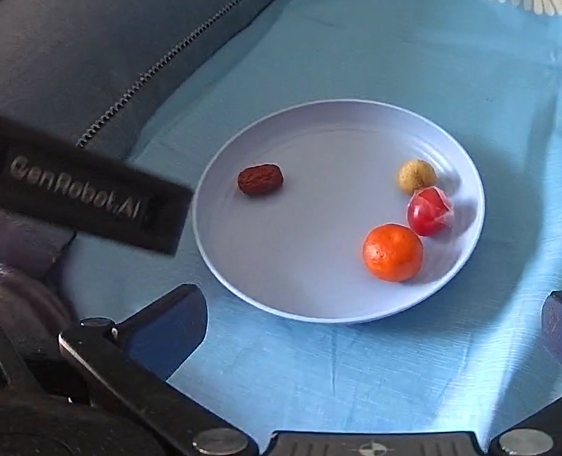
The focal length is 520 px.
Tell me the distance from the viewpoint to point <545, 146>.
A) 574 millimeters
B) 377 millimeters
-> B
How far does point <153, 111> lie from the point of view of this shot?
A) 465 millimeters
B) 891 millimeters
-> A
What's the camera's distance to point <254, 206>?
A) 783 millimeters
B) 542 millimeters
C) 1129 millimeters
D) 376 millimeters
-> D
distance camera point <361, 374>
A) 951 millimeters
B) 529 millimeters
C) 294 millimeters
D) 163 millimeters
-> C
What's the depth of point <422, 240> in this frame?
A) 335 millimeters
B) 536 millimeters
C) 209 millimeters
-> A
